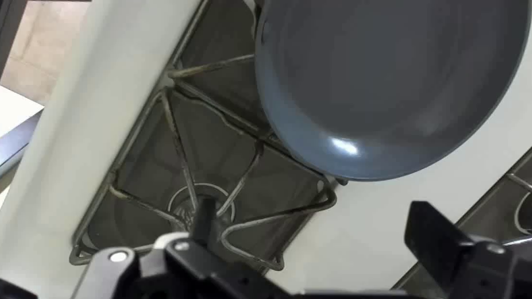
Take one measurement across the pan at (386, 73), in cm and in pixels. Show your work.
Physical span ≈ 19.2 cm
Edges: (258, 90), (505, 90)
Apparent span = 505 − 258 = 247 px
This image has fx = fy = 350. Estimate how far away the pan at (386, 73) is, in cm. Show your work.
Distance from the camera = focal length × physical span ÷ apparent span = 350 × 19.2 ÷ 247 = 27.2 cm
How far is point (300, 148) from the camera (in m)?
0.300
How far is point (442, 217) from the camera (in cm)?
13.7
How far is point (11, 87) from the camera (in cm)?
123.4
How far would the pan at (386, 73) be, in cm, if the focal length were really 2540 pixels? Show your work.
Distance from the camera = focal length × physical span ÷ apparent span = 2540 × 19.2 ÷ 247 = 197.4 cm
